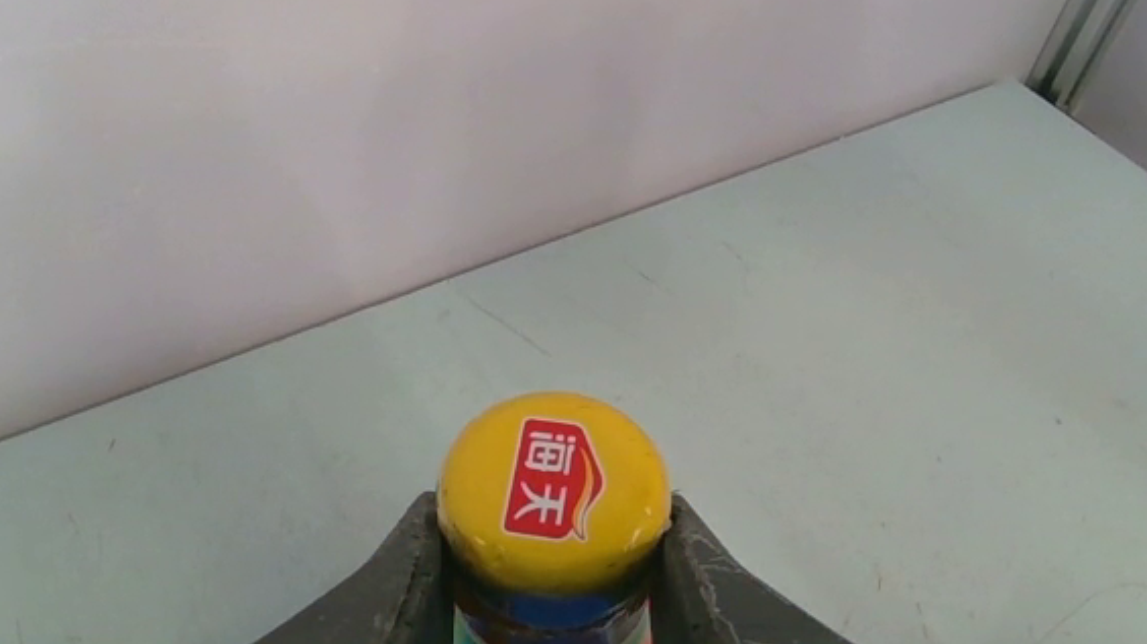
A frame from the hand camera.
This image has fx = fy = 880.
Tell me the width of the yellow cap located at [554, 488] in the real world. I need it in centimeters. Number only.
3.2
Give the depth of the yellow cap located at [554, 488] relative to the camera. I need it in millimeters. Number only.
120
